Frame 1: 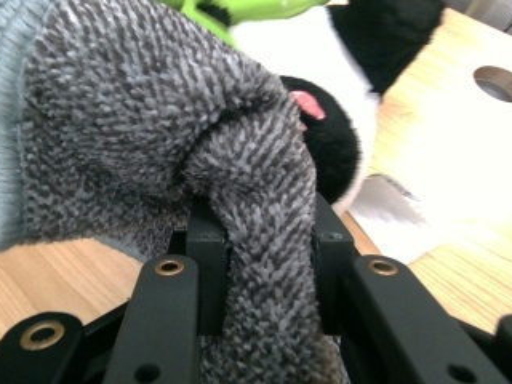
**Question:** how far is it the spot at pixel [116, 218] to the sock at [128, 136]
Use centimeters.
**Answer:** It comes to 2.9 centimeters.

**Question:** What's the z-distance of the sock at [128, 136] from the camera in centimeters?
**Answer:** 7.7 centimeters, roughly.

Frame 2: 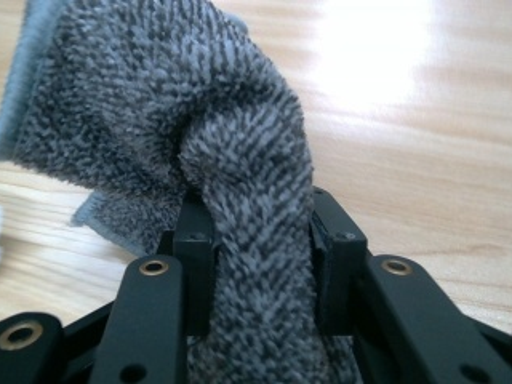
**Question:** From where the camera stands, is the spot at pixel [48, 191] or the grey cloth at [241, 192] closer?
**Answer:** The grey cloth at [241, 192] is nearer.

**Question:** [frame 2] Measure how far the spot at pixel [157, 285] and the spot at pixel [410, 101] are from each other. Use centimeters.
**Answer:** Straight line: 16.6 centimeters.

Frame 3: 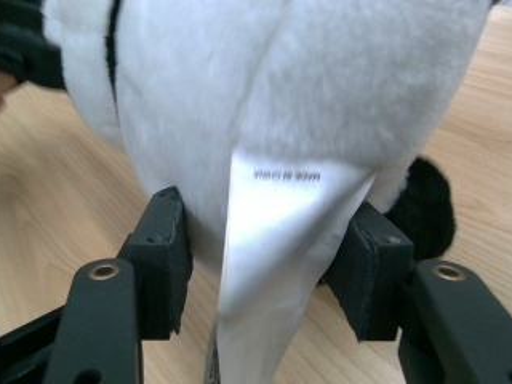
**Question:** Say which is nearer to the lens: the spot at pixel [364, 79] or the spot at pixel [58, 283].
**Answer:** The spot at pixel [364, 79] is nearer the lens.

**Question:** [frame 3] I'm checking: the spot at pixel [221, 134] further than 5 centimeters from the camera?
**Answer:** Yes

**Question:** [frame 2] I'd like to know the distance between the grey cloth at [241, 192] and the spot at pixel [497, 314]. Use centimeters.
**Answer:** It comes to 11.2 centimeters.

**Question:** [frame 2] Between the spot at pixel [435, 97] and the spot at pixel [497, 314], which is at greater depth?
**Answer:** I think the spot at pixel [435, 97].

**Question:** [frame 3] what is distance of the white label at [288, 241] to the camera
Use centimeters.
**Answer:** The white label at [288, 241] sits about 8.0 centimeters away.

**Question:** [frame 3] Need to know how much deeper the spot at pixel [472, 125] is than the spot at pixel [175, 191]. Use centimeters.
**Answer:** 16.5 centimeters more distance.

